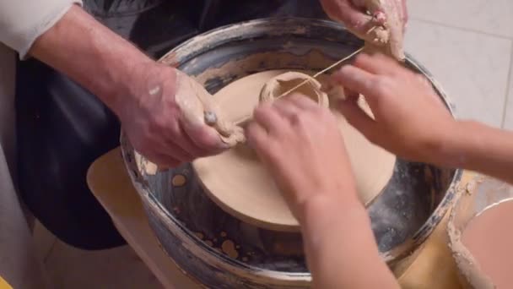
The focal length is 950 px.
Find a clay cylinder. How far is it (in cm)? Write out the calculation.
Position in the image: (291, 84)
Edge pixels: (263, 86), (326, 95)
Size in pixels = √((326 - 263)² + (95 - 86)²) = 64 px
Actual size ≈ 7.5 cm
Distance = focal length · actual size / size in pixels = 950 · 7.5 / 64 = 111.3 cm
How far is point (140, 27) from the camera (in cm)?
128.8
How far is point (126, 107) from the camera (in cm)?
106.7
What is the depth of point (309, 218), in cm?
92.7
